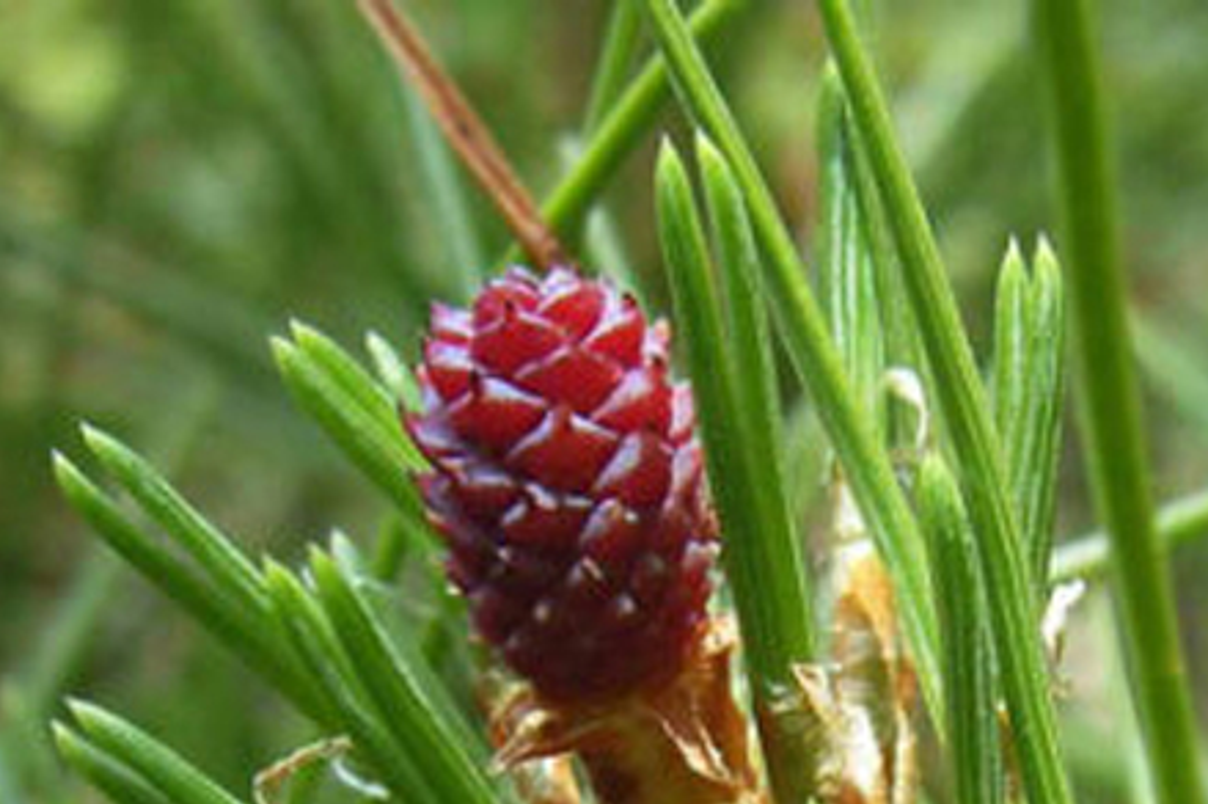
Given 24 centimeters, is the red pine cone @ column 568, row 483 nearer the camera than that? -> Yes
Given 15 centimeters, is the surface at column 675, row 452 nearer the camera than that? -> Yes
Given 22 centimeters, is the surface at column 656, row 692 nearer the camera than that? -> Yes
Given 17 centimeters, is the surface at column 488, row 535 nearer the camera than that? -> Yes
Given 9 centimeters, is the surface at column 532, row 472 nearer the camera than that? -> No
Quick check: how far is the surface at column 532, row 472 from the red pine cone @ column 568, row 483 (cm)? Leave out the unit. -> 0.1
